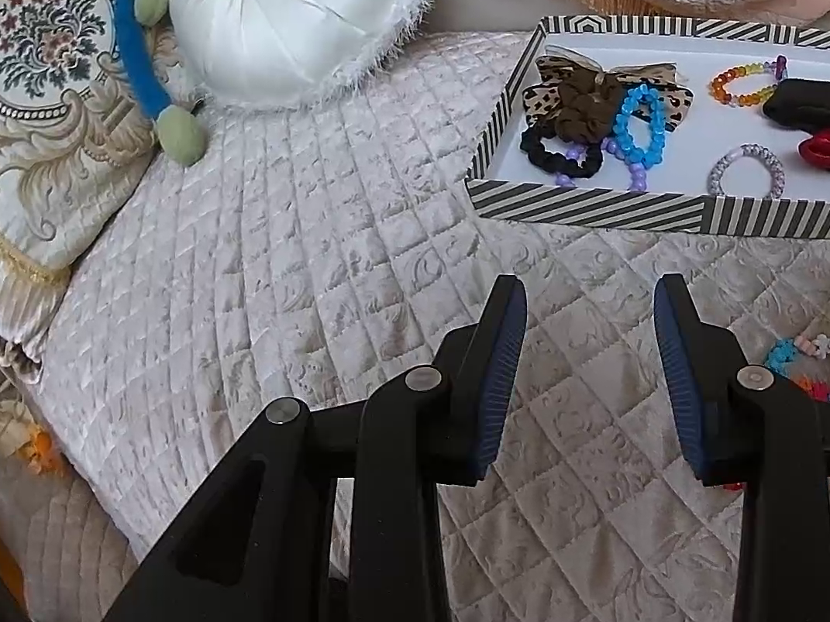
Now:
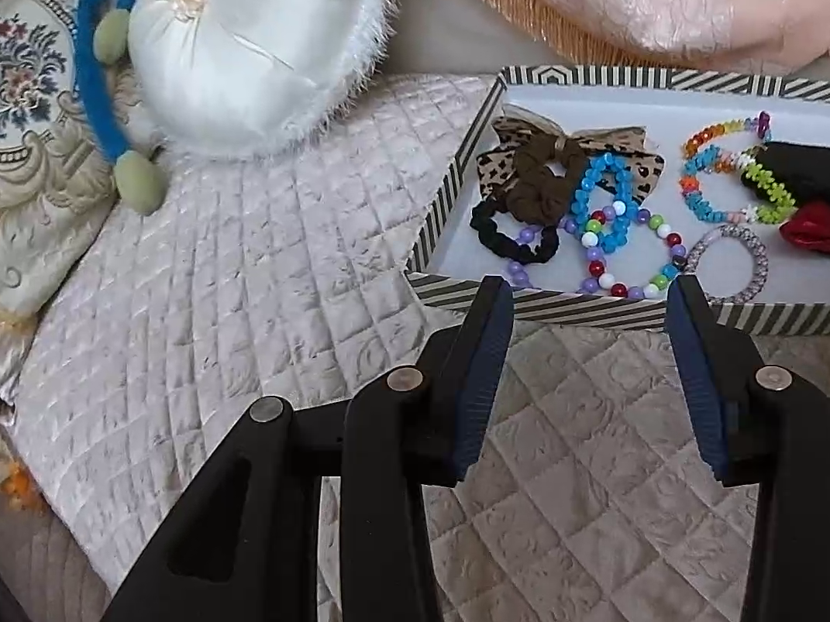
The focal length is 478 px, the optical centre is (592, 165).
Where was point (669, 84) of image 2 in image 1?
[695, 32]
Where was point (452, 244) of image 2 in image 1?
[504, 162]
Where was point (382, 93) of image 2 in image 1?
[423, 47]
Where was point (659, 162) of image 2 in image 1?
[689, 95]
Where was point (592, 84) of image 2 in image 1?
[624, 32]
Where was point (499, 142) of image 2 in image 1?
[542, 80]
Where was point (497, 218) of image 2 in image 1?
[544, 141]
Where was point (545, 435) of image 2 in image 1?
[597, 322]
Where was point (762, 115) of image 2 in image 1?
[780, 59]
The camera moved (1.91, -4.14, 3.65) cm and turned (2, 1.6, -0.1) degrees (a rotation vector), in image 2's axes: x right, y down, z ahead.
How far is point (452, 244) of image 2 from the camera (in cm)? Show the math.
Same point in image 1: (504, 162)
Lens distortion: small
Corrected for the turn = (504, 162) rotated by (-2, -1.6, 0.1) degrees = (490, 179)
Shift in y = 179 - 244 = -65 px
Pixels from centre = 179 - 165 = 14 px
Depth = (focal length · move down - pixels from centre · move ahead) / shift = (478 · (-4.14) - 14 · 3.65) / (-65) = (-1978.92 - 51.1) / (-65) = -2030.02 / (-65) = 31.2 cm
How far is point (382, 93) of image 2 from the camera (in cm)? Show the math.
Same point in image 1: (423, 47)
Lens distortion: too large to triangulate
Estimated depth ≈ 48.7 cm
